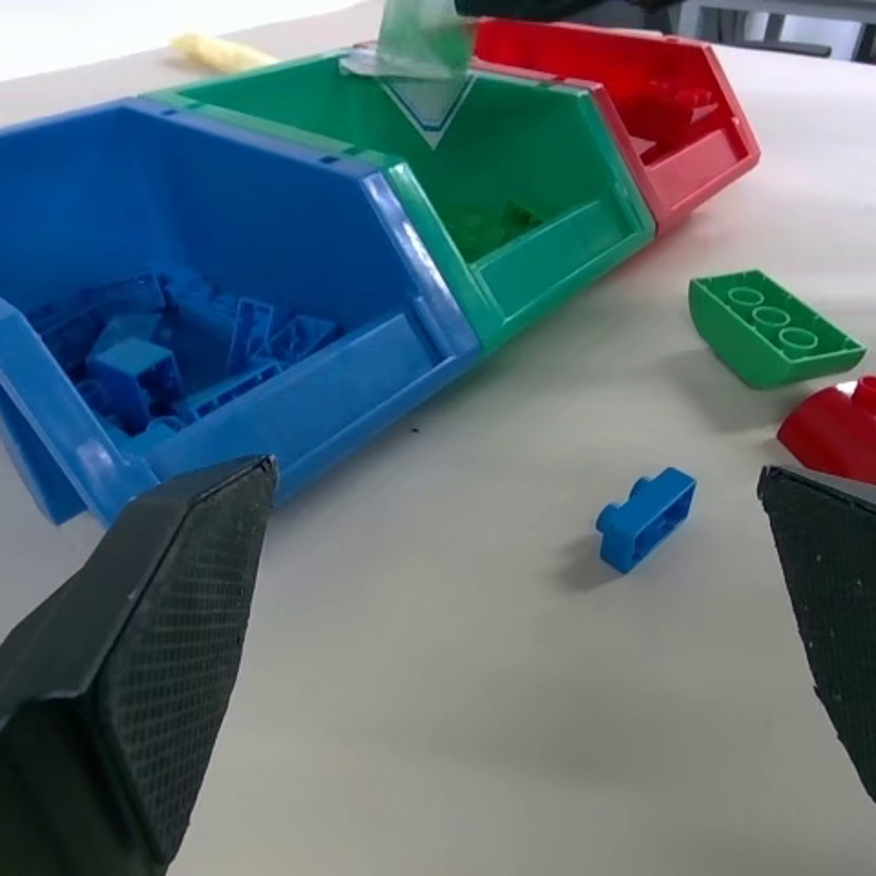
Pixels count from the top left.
real length of the small blue block near column 630, row 528 = 3.4 cm
the small blue block near column 630, row 528 depth value = 19.1 cm
